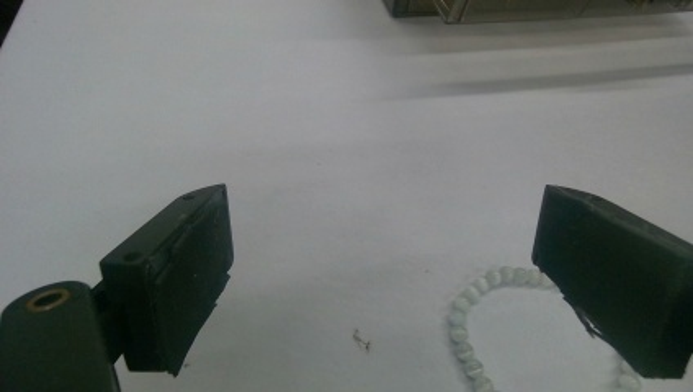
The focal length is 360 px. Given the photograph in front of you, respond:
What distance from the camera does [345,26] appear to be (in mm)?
230

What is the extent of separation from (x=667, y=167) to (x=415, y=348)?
17.1 cm

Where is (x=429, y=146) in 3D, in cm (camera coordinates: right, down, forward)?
(4.1, -2.5, 17.8)

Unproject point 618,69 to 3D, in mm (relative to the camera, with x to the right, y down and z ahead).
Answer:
(177, -83, 229)

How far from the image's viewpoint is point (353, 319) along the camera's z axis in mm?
129

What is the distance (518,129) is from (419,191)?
7.4 centimetres

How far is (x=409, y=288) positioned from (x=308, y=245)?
0.142 feet

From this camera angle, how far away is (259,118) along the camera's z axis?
7.07 inches

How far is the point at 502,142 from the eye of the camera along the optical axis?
0.603 feet

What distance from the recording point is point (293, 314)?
0.423ft

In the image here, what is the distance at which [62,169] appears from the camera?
0.156 metres

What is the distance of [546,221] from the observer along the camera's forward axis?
0.300 ft

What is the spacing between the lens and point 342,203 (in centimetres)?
15.6

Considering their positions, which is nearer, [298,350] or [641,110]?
[298,350]

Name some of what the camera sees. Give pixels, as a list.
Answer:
- bracelet (473, 319)

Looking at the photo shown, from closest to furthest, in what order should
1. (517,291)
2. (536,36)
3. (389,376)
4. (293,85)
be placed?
(389,376) → (517,291) → (293,85) → (536,36)

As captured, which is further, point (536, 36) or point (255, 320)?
point (536, 36)

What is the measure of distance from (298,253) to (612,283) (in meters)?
0.101
